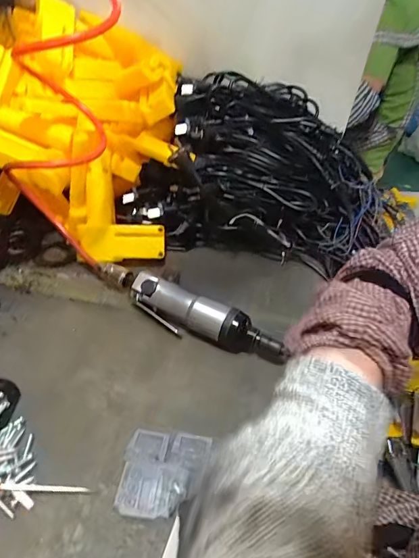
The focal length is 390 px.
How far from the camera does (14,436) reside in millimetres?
337

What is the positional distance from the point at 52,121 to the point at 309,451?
527 mm

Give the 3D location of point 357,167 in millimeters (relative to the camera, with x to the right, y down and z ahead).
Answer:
(230, -174, 613)

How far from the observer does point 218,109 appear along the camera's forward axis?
579mm

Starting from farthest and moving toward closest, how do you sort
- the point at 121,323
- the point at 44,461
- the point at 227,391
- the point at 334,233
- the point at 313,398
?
the point at 334,233, the point at 121,323, the point at 227,391, the point at 44,461, the point at 313,398

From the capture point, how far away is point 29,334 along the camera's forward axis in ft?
1.39

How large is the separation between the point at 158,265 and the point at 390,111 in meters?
0.84

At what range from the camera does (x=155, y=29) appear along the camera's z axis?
2.167ft

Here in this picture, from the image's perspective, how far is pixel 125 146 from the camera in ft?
1.73

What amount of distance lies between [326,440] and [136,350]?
269 millimetres

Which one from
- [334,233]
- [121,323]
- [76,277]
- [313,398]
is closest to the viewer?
[313,398]

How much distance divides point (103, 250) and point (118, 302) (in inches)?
3.06

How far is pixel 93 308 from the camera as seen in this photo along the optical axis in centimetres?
45.6

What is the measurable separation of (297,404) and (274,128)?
1.532ft

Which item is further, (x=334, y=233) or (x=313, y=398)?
(x=334, y=233)

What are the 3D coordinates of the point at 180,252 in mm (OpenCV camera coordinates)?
(-41, -37, 551)

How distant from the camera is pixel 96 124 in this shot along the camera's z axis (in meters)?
0.46

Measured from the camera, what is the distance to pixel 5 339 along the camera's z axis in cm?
41.6

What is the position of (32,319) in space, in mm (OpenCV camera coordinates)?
(-198, 46, 438)

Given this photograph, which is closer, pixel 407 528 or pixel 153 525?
pixel 153 525

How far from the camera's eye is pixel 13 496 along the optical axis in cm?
30.3

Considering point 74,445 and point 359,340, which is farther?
point 74,445

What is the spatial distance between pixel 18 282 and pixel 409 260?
42.7 cm
